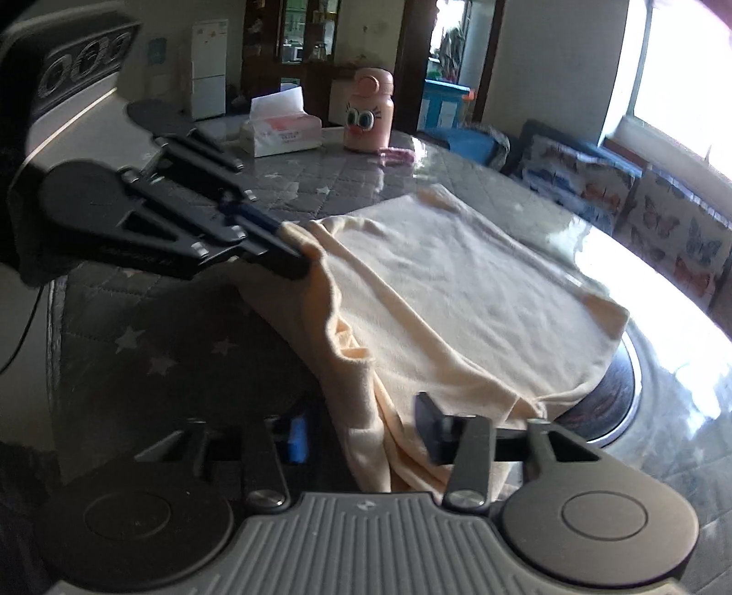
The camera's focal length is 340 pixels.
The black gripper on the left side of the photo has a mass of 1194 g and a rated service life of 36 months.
40 centimetres: is the surface at <427, 151> farther than that from the camera? True or false?
true
closer to camera: the cloth at pixel <435, 284> or the pink cartoon bottle at pixel <368, 117>?
the cloth
depth of the tissue box at pixel <284, 131>
Round it. Don't use digits.
forty-eight centimetres
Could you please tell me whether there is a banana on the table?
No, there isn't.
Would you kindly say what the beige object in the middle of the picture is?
It is a piece of beige cloth.
Guess how far the surface at <546, 94> is from the lens. Round it. Don't use digits.
one hundred forty-eight centimetres
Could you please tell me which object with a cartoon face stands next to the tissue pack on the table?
A pink bottle with a cartoon face stands next to the tissue pack.
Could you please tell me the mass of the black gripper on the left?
The black gripper on the left has a mass of 1194 g.
